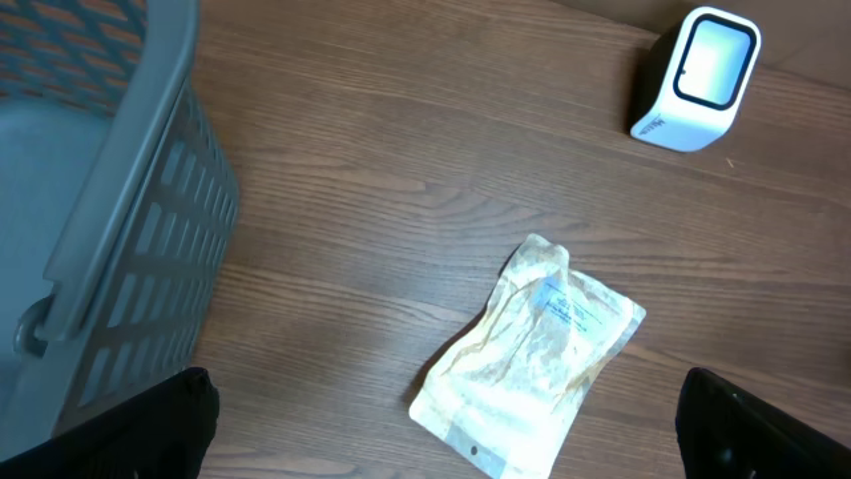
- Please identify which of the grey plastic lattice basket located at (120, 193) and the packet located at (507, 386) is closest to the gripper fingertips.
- The grey plastic lattice basket.
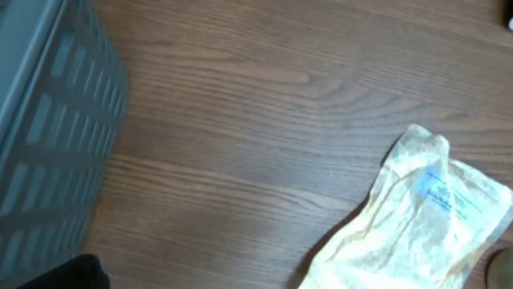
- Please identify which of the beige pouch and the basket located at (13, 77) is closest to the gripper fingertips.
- The basket.
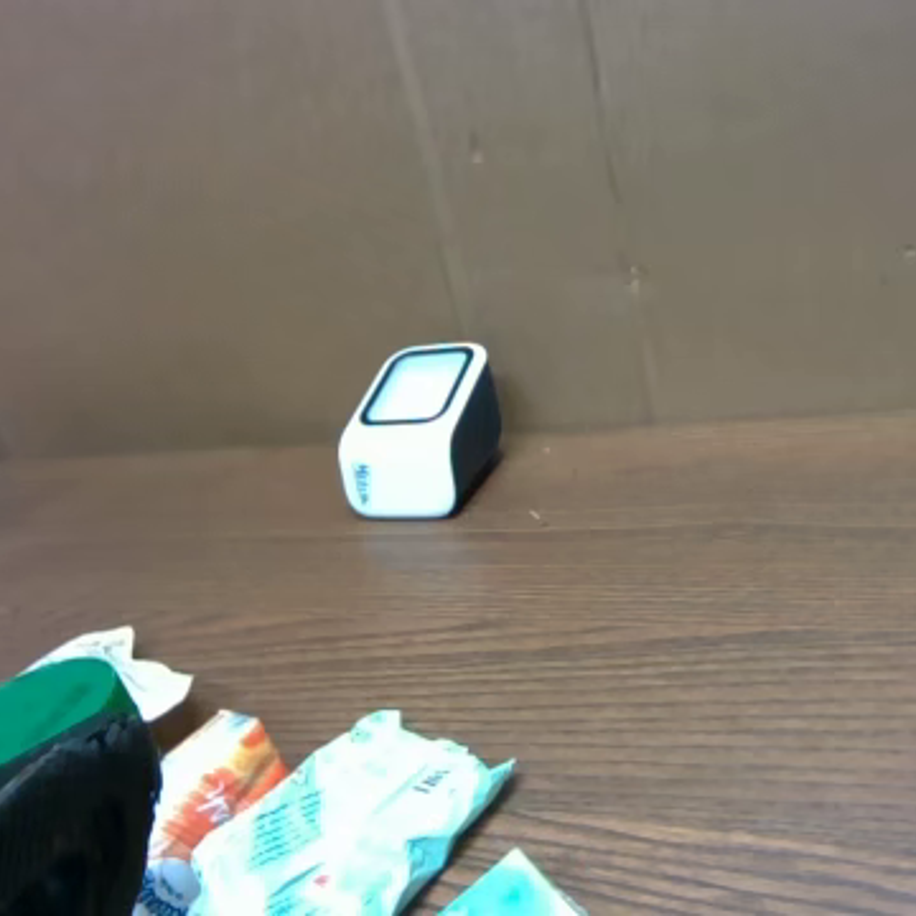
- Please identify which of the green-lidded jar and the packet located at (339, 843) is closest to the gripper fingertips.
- The packet.
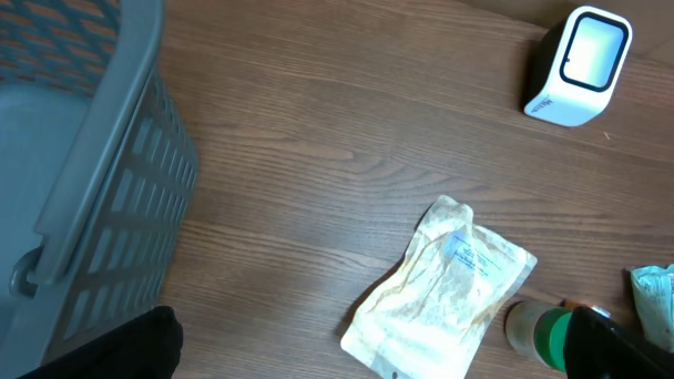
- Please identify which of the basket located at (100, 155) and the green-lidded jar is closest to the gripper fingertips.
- The basket.
